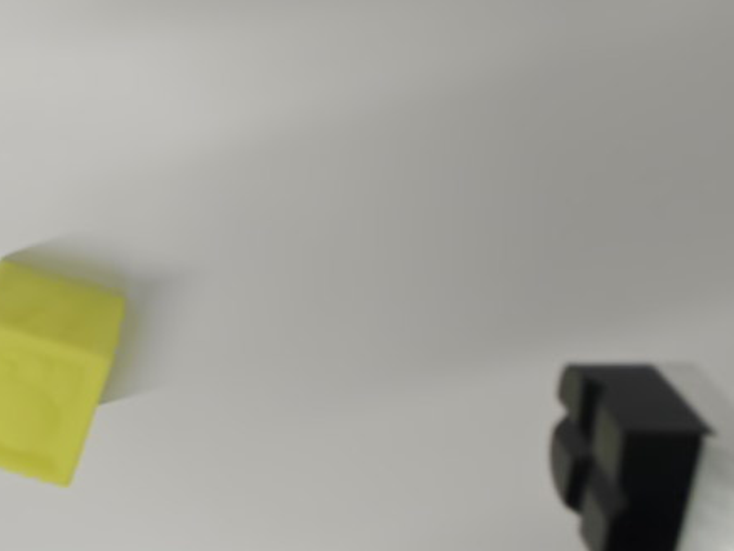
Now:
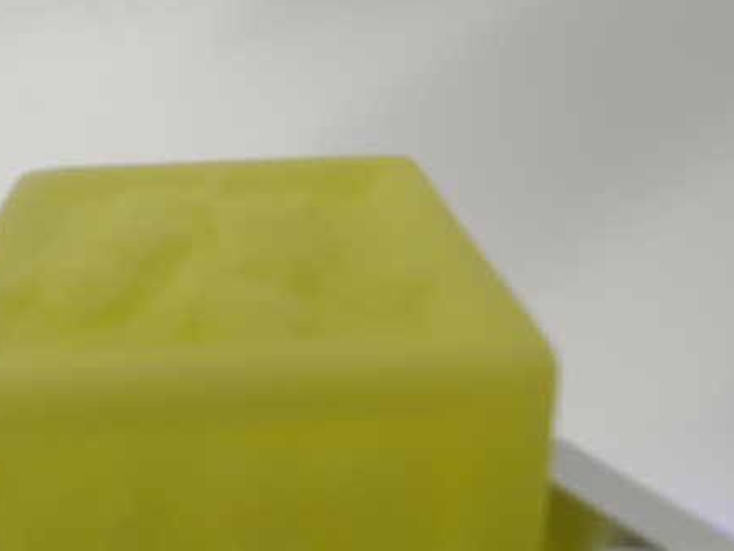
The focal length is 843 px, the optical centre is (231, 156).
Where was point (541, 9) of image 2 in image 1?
[338, 400]
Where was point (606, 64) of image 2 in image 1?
[380, 466]
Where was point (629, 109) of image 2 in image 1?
[389, 512]
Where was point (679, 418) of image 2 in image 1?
out of view
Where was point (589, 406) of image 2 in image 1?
out of view
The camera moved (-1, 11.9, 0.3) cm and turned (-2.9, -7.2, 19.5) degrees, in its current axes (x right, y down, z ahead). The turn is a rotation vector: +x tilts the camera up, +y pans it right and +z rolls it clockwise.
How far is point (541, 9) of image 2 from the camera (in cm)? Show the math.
Match in image 1: (338, 400)
Lens distortion: small
With the camera's turn undone = (338, 400) rotated by (2.9, 7.2, -19.5) degrees = (514, 293)
Parallax in y = 293 − 9 = 284 px
Pixels from centre = 293 − 156 = 137 px
Depth = (focal length × move down − pixels from centre × move ahead) ÷ parallax = (843 × 11.9 − 137 × 0.3) ÷ 284 = (10031.7 − 41.1) ÷ 284 = 9990.6 ÷ 284 = 35.2 cm
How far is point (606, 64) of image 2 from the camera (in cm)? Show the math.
Match in image 1: (380, 466)
Lens distortion: small
With the camera's turn undone = (380, 466) rotated by (2.9, 7.2, -19.5) degrees = (578, 343)
Parallax in y = 343 − 64 = 279 px
Pixels from centre = 343 − 156 = 187 px
Depth = (focal length × move down − pixels from centre × move ahead) ÷ parallax = (843 × 11.9 − 187 × 0.3) ÷ 279 = (10031.7 − 56.1) ÷ 279 = 9975.6 ÷ 279 = 35.8 cm
